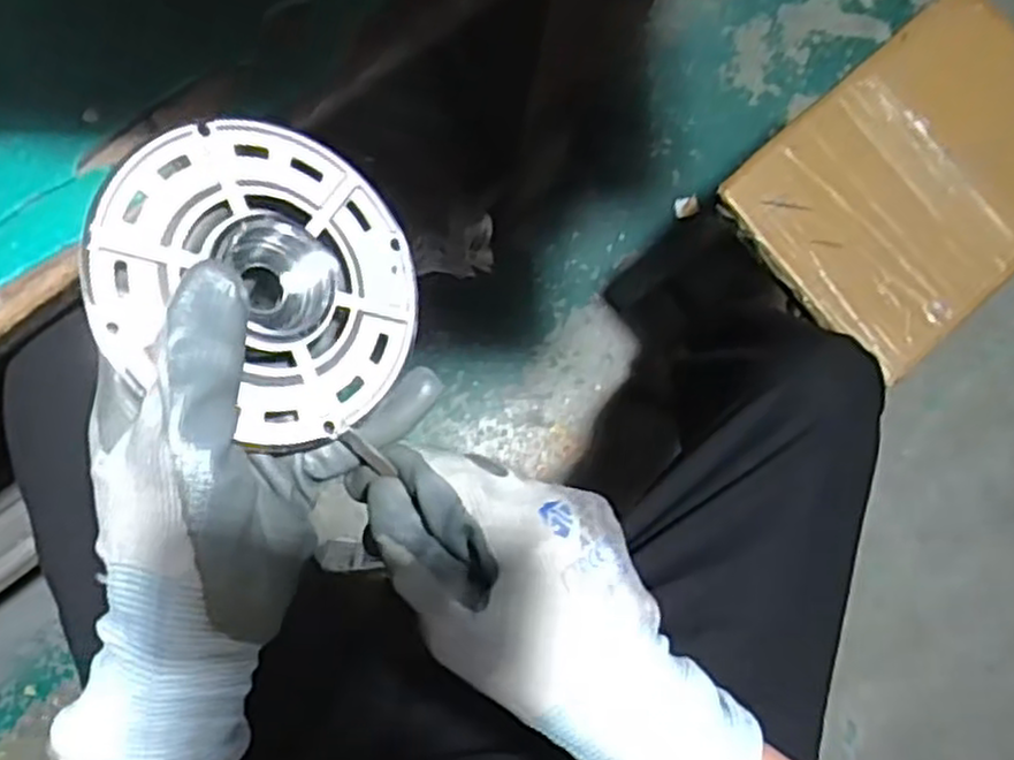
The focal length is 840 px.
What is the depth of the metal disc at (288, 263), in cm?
28.5
